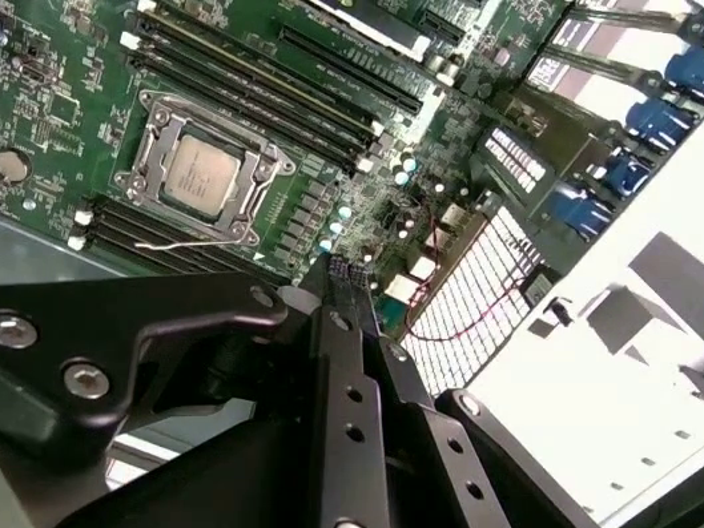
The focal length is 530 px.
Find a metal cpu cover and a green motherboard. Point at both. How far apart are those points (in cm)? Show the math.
Metal cpu cover: pixel (205, 172), depth ≈ 33.1 cm
Green motherboard: pixel (167, 136), depth ≈ 32.0 cm
Offset across the image ≈ 2.9 cm
Depth offset = 33.1 − 32.0 = 1.1 cm
Distance = √(offset across the image² + depth offset²) = √(2.9² + 1.1²) = 3.1 cm
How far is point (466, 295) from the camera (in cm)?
29.8
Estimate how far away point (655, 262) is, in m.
0.347
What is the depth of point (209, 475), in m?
0.073
